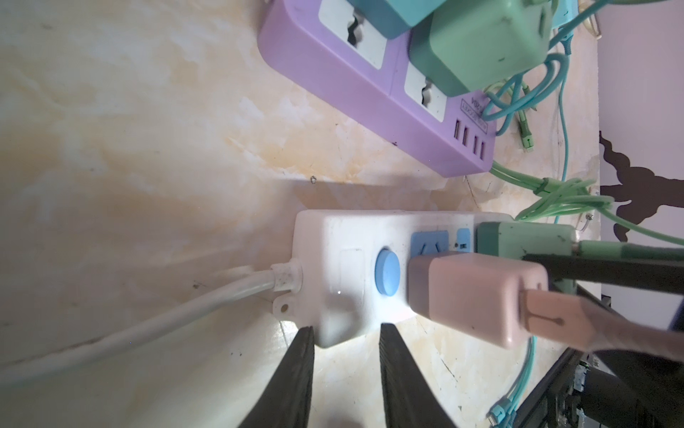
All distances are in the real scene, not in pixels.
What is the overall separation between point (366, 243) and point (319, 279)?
25 millimetres

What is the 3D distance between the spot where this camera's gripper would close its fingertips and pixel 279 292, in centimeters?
3.7

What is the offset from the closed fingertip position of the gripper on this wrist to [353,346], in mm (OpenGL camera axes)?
(5, -26, -43)

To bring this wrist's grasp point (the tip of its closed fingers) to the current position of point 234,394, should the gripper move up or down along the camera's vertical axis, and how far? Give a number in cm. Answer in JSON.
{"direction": "down", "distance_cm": 2.5}

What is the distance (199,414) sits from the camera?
0.310 feet

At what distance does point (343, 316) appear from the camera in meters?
0.096

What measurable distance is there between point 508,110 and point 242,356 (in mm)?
182

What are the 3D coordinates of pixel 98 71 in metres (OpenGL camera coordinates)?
(-0.081, 0.040, -0.078)

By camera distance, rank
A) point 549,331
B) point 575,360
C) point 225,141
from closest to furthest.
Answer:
point 549,331 < point 225,141 < point 575,360

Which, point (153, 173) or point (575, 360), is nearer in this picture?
point (153, 173)

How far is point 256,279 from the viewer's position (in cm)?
9.1

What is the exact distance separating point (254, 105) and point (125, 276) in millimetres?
77

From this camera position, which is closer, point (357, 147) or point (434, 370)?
point (357, 147)

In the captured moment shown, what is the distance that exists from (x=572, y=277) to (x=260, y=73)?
0.565ft

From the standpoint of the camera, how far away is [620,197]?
52.9 cm

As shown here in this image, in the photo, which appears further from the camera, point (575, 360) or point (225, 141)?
point (575, 360)

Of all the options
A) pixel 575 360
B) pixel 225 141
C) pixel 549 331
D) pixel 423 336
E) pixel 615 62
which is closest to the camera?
pixel 549 331

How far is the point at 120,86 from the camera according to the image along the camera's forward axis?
0.081 metres

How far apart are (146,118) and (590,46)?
721mm

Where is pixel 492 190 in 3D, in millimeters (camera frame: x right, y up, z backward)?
(142, 11, -233)

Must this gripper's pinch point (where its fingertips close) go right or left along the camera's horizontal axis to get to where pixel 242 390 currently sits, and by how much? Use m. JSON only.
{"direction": "left", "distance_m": 0.044}

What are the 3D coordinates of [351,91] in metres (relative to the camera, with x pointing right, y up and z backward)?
(0.002, 0.050, -0.114)

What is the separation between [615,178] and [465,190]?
602 millimetres

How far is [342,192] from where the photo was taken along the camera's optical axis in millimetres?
132

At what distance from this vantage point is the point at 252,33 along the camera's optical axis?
10.5 centimetres

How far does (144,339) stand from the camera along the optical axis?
0.264 ft

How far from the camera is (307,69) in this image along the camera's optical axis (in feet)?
0.346
